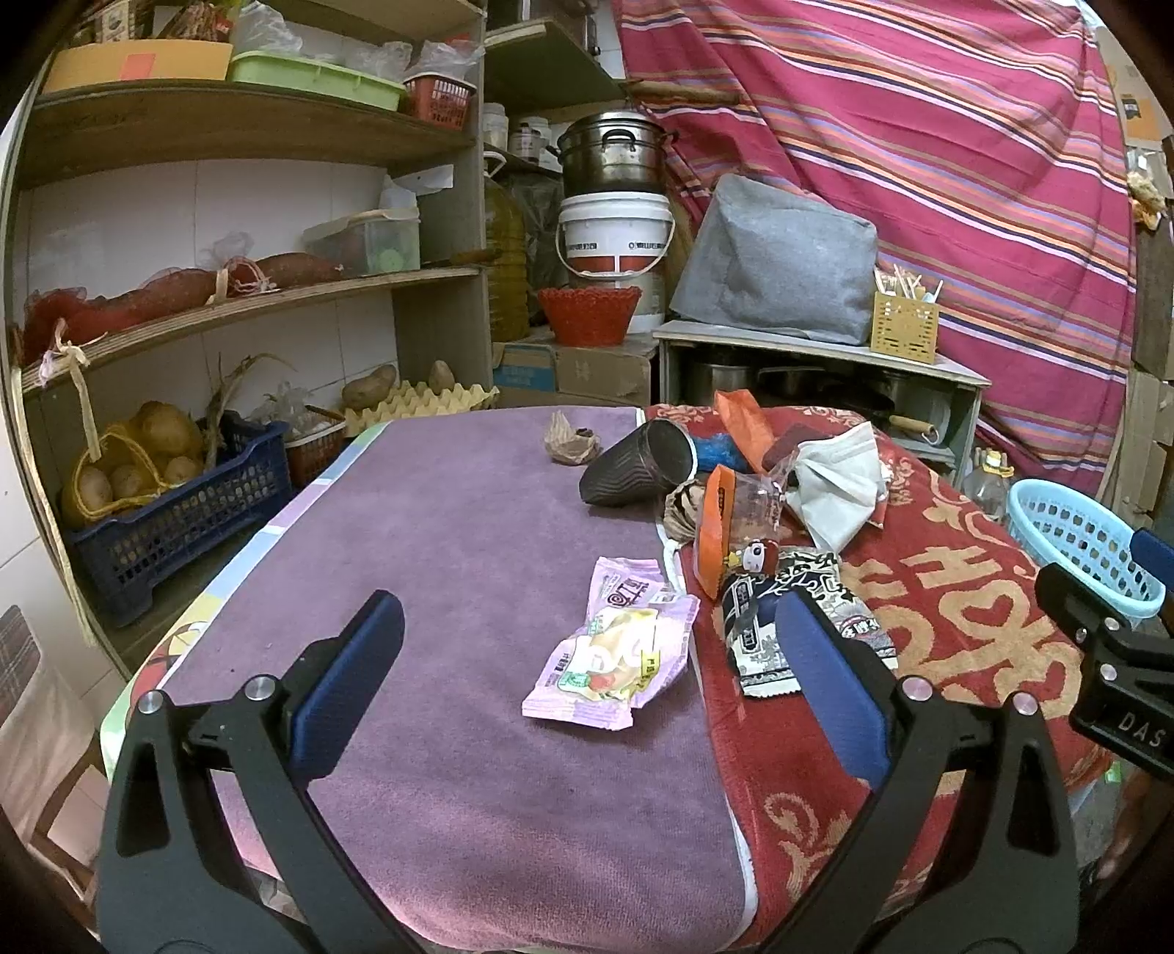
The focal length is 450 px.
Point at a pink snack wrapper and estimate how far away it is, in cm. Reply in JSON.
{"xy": [629, 647], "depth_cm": 20.6}
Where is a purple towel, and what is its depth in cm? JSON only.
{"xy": [495, 826], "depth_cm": 14.0}
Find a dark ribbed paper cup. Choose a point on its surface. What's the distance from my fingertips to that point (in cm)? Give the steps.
Where the fingertips would meet: pixel (586, 585), depth ≈ 13.1 cm
Dark ribbed paper cup: pixel (654, 459), depth ≈ 33.1 cm
Ahead = object depth - fingertip depth = 33.1 - 13.1 = 20.0 cm
Right of the fingertips ≈ 4.9 cm
Down from the fingertips ≈ -4.0 cm
Total distance = sqrt(ahead^2 + right^2 + down^2) = sqrt(20.0^2 + 4.9^2 + (-4.0)^2) = 21.0 cm
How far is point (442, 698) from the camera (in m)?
0.205
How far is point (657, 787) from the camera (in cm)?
15.9
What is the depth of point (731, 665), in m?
0.221
